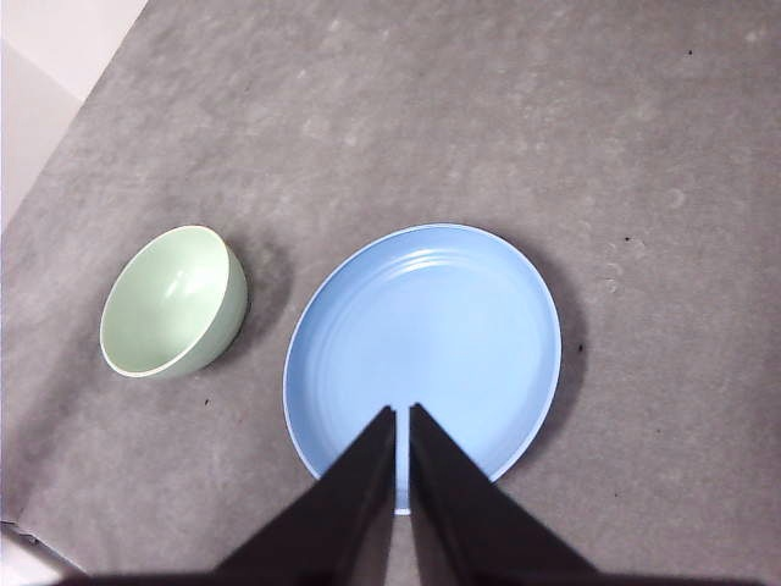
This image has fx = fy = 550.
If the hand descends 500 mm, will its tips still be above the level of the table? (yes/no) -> no
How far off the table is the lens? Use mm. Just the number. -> 339
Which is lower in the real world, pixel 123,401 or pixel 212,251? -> pixel 123,401
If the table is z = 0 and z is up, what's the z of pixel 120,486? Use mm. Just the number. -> 0
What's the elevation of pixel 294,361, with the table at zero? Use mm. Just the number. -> 28
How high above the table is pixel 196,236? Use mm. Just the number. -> 39
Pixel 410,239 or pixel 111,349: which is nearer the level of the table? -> pixel 410,239
